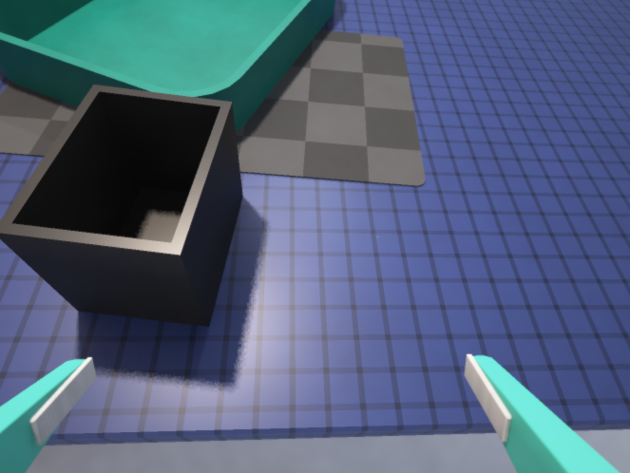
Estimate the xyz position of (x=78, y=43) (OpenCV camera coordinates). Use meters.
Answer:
(-0.220, -0.180, 0.359)

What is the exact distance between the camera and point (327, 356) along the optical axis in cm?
22.2

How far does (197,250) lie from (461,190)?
21.0cm

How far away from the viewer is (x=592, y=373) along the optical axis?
0.229 metres

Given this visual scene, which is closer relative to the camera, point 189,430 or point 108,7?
point 189,430

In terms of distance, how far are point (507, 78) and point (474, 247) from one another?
22.0cm

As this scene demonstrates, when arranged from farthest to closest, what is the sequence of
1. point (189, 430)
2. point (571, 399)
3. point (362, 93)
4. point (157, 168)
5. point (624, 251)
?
1. point (362, 93)
2. point (624, 251)
3. point (157, 168)
4. point (571, 399)
5. point (189, 430)

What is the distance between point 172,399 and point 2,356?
95mm

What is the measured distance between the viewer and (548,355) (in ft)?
0.763

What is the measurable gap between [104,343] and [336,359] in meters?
0.130

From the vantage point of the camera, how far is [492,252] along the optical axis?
0.271 meters

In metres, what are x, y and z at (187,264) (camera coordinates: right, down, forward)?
(-0.055, 0.012, 0.170)

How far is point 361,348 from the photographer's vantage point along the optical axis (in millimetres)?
226

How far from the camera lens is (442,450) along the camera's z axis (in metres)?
0.822

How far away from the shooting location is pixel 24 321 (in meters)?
0.219

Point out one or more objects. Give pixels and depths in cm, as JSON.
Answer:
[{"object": "bin", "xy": [134, 194], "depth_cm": 26.5}, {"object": "tray", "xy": [155, 33], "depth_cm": 37.7}]

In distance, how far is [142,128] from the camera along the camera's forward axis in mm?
228

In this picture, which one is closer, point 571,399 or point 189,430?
point 189,430
